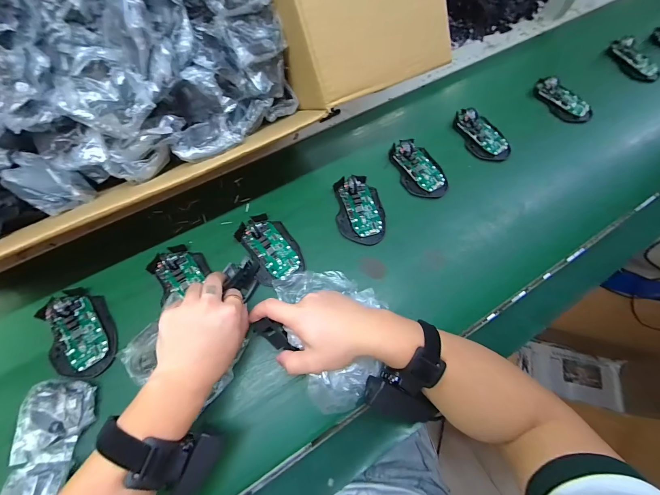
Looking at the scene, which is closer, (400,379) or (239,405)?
(400,379)

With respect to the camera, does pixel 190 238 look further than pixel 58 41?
Yes

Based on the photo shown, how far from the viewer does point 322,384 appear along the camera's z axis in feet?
1.120

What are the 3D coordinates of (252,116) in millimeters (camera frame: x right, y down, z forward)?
(-102, -172, 396)

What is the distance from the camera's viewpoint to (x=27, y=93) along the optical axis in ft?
0.991

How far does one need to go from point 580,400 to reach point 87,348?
138.1 centimetres

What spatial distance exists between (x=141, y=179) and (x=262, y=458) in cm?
35.6

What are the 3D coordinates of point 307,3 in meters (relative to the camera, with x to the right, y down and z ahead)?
(-0.024, -0.260, 0.321)

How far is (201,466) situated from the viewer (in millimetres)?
304

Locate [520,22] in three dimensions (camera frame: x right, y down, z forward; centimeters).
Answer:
(42.7, -50.4, 67.4)

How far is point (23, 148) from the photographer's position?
1.164ft

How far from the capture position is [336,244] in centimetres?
45.1

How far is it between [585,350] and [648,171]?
78.7cm

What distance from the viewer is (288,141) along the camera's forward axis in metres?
0.520

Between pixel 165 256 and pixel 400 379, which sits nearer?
pixel 400 379

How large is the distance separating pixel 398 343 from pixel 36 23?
49.5 centimetres

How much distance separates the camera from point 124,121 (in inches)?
12.01

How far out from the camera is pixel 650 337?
2.818 feet

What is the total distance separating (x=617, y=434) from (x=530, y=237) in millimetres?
1007

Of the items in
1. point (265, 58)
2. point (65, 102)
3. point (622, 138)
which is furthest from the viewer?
point (622, 138)

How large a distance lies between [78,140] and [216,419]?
360mm

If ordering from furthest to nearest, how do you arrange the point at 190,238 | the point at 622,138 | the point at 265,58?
the point at 622,138
the point at 190,238
the point at 265,58

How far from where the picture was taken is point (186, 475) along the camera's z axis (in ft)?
0.953
